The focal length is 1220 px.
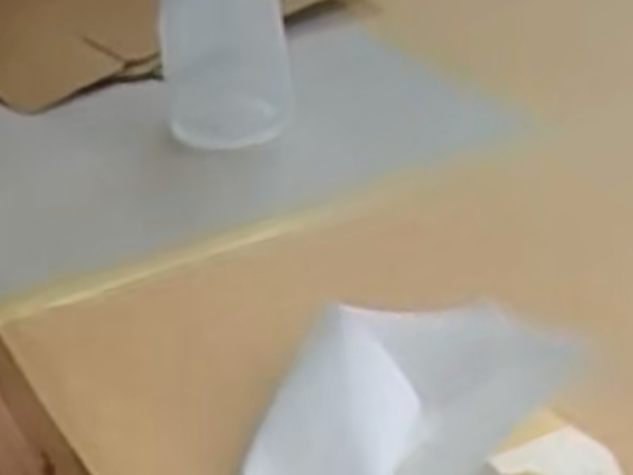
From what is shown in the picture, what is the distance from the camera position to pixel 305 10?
0.755m

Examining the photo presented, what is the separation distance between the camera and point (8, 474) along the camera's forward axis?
0.404 m

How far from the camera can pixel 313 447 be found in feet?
1.340

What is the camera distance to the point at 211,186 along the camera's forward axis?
0.664 m

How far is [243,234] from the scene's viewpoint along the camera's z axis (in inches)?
21.81

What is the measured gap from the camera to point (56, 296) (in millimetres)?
529

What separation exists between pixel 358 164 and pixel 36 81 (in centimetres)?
38.4

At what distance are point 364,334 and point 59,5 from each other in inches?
22.55

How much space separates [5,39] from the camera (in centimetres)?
96.7

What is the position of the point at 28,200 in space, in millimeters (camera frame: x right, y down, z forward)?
(-156, -20, 655)

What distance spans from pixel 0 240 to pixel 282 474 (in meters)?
0.317

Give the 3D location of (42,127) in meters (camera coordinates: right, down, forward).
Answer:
(-0.152, -0.061, 0.669)

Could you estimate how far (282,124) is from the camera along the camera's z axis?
64.7 cm

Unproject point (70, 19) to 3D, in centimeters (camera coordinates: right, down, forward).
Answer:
(-19.7, -17.5, 97.1)

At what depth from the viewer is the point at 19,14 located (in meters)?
0.928

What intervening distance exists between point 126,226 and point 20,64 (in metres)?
0.326
